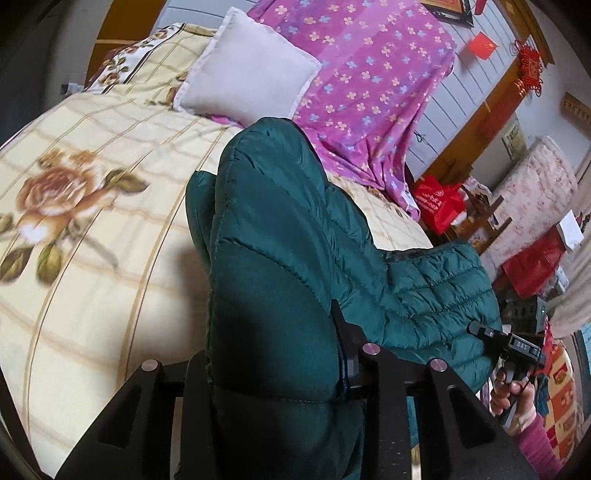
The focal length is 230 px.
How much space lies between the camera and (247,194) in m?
0.096

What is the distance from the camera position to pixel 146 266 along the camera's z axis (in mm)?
216

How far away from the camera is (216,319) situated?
68mm

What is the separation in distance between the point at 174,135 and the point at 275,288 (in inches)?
19.19

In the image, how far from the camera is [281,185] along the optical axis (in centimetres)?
11.7

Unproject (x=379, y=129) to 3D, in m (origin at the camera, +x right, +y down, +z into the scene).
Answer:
(0.395, -0.559, 0.921)

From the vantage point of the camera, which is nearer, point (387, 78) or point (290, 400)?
point (290, 400)

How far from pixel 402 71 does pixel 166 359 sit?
1.201 m

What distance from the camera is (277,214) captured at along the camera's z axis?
100 millimetres

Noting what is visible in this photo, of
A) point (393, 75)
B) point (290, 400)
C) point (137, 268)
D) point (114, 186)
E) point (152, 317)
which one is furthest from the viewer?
point (393, 75)

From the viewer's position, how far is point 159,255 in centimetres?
23.4

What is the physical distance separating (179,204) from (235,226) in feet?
0.878

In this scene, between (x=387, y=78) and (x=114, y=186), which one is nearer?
(x=114, y=186)

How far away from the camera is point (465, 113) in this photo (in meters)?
0.961

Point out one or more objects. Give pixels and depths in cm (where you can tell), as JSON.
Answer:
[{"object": "purple flowered sheet", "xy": [369, 85], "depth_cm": 76.4}, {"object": "pale square pillow", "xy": [247, 70], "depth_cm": 52.0}, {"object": "floral bedspread", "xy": [92, 221]}]

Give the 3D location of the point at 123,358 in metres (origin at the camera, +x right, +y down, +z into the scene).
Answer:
(-0.157, 0.101, 0.145)

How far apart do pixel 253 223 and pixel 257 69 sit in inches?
27.73

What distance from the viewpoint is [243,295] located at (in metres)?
0.070
